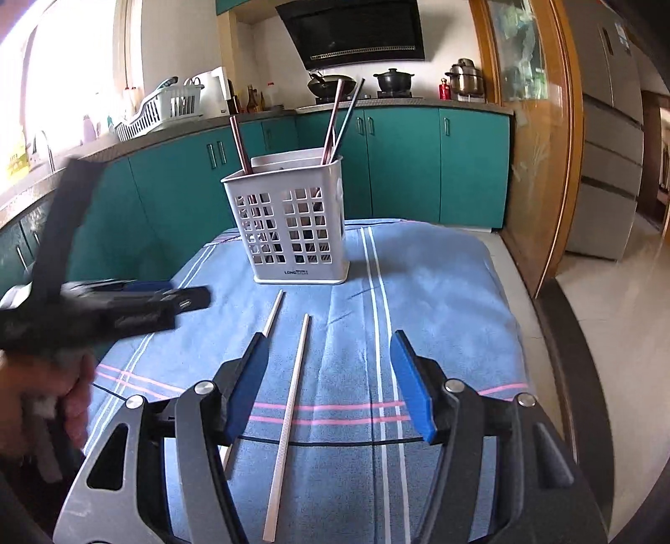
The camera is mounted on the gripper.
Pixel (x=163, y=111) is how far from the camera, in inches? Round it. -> about 25 inches
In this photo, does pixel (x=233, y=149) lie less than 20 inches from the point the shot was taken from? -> no
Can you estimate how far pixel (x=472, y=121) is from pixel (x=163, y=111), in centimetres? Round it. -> about 142 centimetres
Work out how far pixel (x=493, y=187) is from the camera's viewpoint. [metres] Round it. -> about 1.22 metres
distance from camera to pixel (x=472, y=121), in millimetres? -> about 1050 millimetres
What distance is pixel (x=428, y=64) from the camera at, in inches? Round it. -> about 50 inches
